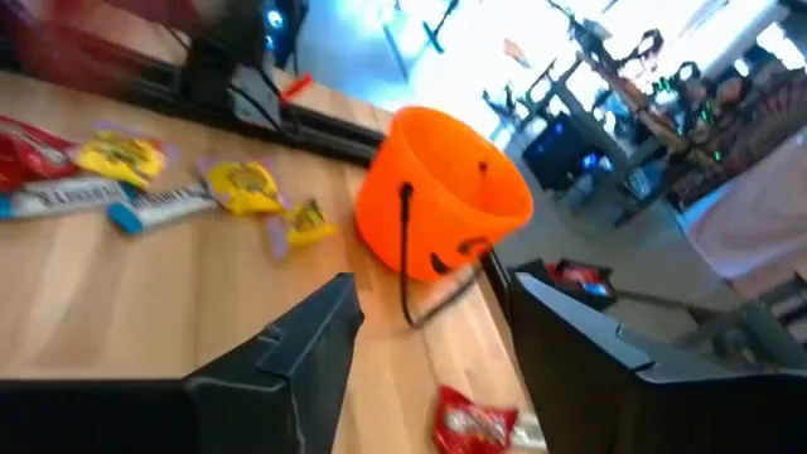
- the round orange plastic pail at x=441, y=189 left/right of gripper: Right.
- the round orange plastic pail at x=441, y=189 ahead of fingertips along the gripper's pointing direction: 25.0 centimetres.
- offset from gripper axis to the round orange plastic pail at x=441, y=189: Right by 2.4 centimetres, down by 4.2 centimetres.
